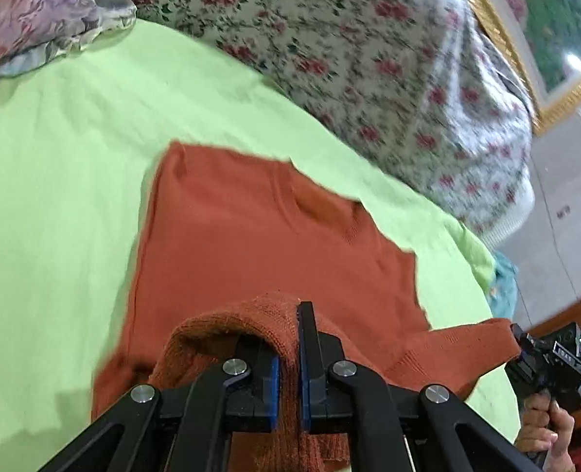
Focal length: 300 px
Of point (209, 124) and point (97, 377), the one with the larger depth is point (209, 124).
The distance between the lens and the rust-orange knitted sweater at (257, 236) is 34.7 cm.
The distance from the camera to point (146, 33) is 32.5 cm.
